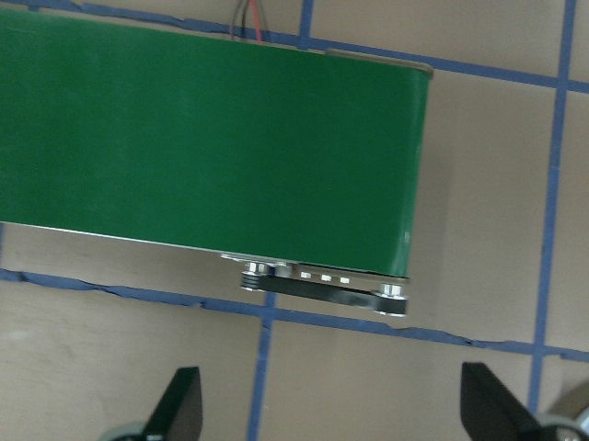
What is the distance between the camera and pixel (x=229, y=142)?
around 30.1 centimeters
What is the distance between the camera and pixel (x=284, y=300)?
around 37.2 centimeters
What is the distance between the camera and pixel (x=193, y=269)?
around 37.1 centimeters
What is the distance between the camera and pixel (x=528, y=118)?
around 38.1 centimeters
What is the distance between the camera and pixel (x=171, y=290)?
around 37.0 centimeters
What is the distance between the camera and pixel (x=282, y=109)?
around 30.4 centimeters
